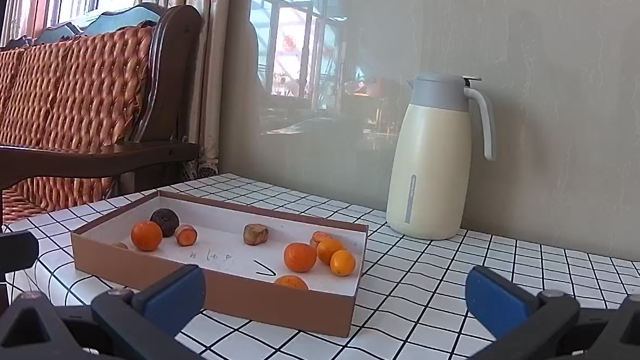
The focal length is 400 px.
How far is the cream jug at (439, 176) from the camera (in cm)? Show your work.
Physical span ≈ 27.4 cm
Edge pixels: (426, 240), (461, 75)
Apparent span = √((461 − 426)² + (240 − 75)²) = 169 px
Depth = focal length × physical span / apparent span = 400 × 27.4 / 169 = 64.9 cm
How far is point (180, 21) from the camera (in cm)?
85.3
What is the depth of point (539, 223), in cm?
68.4
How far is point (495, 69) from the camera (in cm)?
68.9
